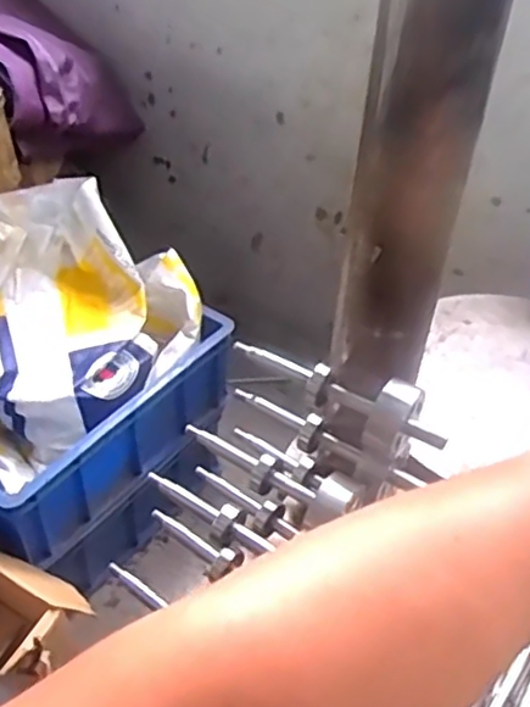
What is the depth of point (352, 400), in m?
0.507
